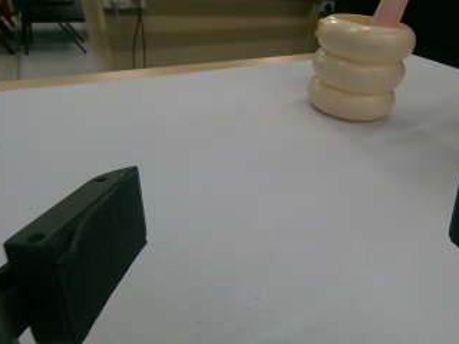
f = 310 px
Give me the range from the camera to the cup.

318 mm

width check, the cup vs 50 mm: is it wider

yes

